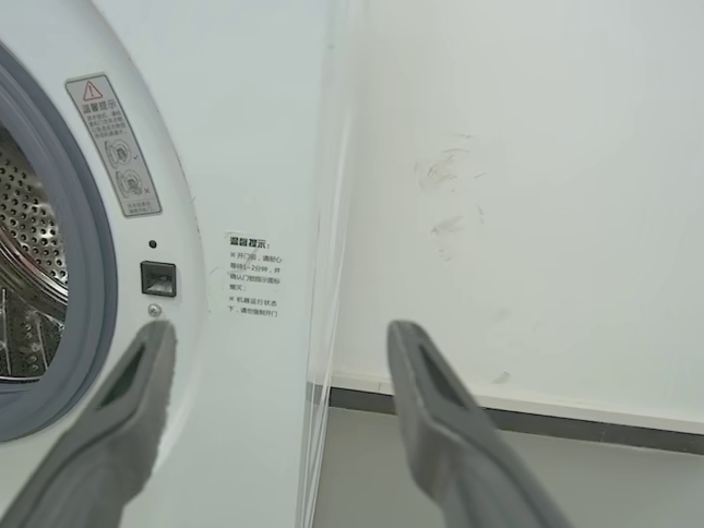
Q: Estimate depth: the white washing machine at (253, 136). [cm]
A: 27.8 centimeters
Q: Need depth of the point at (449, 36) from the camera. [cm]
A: 84.1 centimeters
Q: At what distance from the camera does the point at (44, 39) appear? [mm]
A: 282 millimeters
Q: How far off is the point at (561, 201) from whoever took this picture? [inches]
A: 35.4 inches
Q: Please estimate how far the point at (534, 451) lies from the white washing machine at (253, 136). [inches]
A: 34.5 inches
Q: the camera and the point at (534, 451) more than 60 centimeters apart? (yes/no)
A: yes
